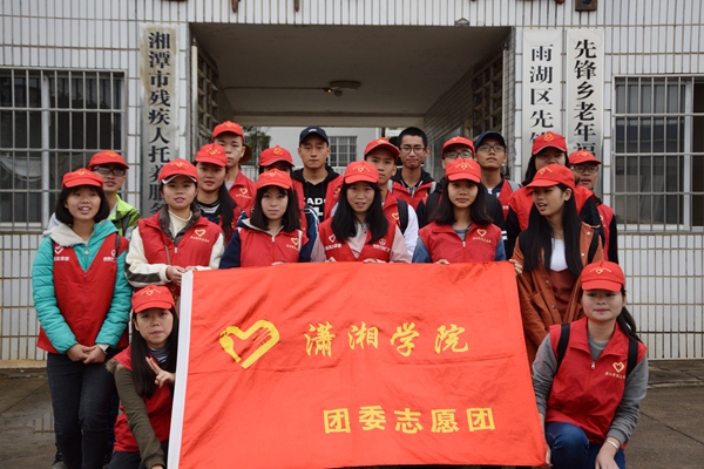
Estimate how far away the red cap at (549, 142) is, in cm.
486.0
